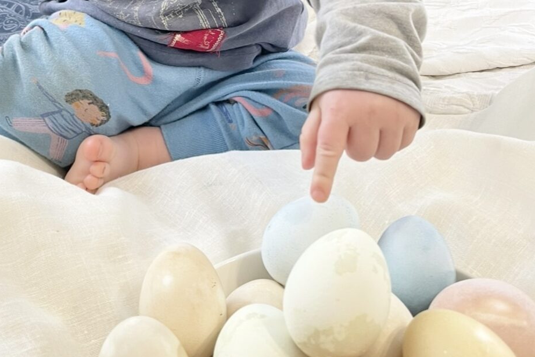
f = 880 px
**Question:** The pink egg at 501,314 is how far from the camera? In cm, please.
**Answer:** 39.7 cm

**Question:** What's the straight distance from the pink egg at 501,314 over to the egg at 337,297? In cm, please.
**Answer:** 8.5 cm

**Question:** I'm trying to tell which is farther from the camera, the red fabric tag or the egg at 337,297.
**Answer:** The red fabric tag

